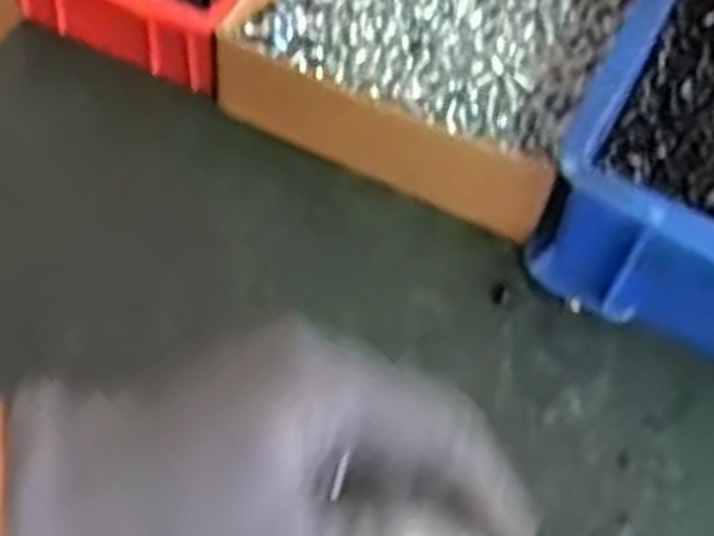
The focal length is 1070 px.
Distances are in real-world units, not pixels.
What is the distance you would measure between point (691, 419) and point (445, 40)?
19.4 centimetres

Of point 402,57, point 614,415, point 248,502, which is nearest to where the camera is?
point 248,502

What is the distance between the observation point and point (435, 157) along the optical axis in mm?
470

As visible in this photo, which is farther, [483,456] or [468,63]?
[468,63]

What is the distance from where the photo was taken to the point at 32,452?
287 millimetres

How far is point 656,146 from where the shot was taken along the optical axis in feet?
1.491

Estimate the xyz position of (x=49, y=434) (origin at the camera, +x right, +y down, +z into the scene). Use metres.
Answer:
(-0.084, 0.045, 0.290)

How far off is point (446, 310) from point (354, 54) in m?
0.127

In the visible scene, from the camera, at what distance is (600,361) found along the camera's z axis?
0.462 meters

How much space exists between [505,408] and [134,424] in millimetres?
197

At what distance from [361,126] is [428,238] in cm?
5.8

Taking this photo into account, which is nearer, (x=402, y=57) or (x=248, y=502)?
(x=248, y=502)

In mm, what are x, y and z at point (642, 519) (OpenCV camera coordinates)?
(104, 92, 428)

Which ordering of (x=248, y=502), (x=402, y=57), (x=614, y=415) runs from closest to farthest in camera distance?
(x=248, y=502) → (x=614, y=415) → (x=402, y=57)

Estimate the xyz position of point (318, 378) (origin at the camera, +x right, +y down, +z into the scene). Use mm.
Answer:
(-11, 30, 297)

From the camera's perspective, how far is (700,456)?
1.457 ft

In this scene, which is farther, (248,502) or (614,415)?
(614,415)

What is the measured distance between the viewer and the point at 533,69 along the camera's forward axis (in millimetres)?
496

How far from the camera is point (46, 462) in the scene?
28.7 cm

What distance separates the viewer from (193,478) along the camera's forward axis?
28.6cm

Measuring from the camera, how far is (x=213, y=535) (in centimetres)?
28.3

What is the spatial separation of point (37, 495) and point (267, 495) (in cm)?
6.1

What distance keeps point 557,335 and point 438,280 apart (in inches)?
2.10
